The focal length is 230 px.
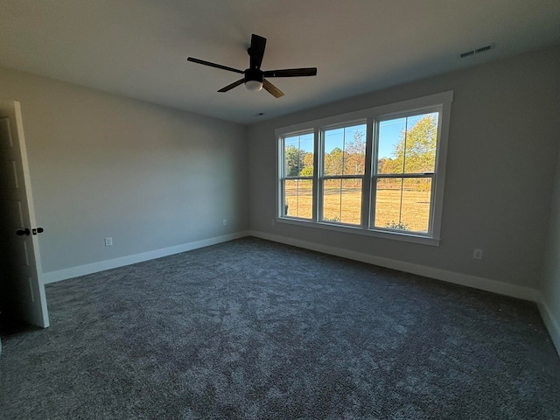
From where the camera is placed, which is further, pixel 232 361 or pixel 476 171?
pixel 476 171

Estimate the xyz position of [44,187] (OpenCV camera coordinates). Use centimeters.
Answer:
(-298, -28, 292)

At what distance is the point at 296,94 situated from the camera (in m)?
3.49

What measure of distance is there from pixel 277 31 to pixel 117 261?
375cm

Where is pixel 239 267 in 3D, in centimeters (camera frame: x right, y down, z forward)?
(-62, 87, 350)

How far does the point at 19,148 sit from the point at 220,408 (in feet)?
8.15

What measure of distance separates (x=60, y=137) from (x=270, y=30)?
3.00 m

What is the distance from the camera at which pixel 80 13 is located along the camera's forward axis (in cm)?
180

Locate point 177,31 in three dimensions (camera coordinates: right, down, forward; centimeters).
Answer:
(-91, -157, 204)

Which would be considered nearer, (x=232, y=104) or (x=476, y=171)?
(x=476, y=171)

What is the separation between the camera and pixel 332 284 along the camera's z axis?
291cm

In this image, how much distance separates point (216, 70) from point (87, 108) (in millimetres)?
1980

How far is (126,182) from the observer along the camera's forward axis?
3.62 m

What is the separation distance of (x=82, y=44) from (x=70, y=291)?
2.68 meters

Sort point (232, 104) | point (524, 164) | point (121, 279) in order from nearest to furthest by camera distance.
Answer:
point (524, 164) < point (121, 279) < point (232, 104)

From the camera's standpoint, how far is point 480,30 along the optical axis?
79.3 inches

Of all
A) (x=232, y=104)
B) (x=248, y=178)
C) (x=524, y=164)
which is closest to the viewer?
(x=524, y=164)

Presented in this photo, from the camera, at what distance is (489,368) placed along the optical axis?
62.6 inches

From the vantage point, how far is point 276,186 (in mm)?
4895

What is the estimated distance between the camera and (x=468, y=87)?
2689 mm

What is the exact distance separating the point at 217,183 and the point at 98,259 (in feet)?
7.76

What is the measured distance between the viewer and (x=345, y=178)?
12.8 feet

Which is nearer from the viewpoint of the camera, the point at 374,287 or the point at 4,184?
the point at 4,184
